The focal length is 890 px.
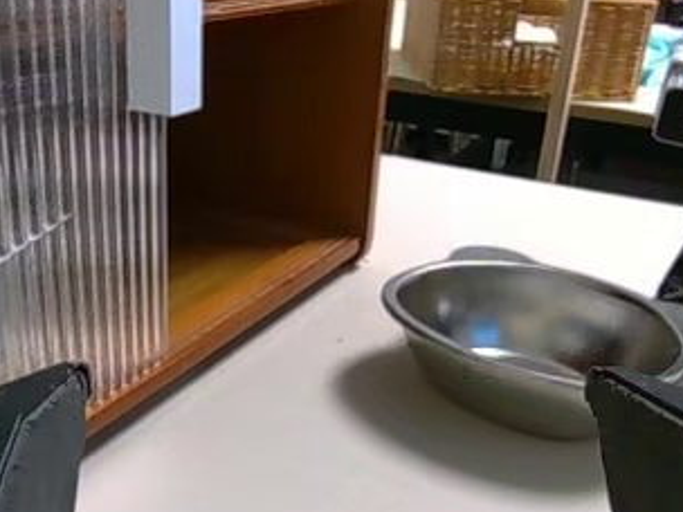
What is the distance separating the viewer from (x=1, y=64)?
0.928 feet

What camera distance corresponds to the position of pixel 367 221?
545mm

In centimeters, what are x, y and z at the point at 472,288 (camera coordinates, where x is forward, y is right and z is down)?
(45.0, 6.5, 1.7)

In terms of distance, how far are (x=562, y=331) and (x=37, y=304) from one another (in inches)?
9.86

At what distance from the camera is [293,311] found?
471mm

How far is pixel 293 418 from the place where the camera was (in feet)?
1.181

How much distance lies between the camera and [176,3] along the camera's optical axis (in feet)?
1.067

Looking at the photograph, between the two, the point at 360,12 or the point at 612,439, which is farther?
the point at 360,12

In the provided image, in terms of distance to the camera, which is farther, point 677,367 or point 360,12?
point 360,12

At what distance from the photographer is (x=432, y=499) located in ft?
1.041

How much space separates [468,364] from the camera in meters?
0.368

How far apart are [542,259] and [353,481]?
0.300 meters

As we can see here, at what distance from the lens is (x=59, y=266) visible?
0.325m

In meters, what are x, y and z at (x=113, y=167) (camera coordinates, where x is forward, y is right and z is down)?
(0.344, -0.088, -0.034)

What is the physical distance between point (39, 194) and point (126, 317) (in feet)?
0.249

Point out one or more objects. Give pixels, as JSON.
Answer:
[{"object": "wicker basket", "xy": [522, 30]}]

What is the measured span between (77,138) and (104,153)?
1.7 cm

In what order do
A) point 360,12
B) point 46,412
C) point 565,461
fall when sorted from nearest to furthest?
point 46,412 → point 565,461 → point 360,12
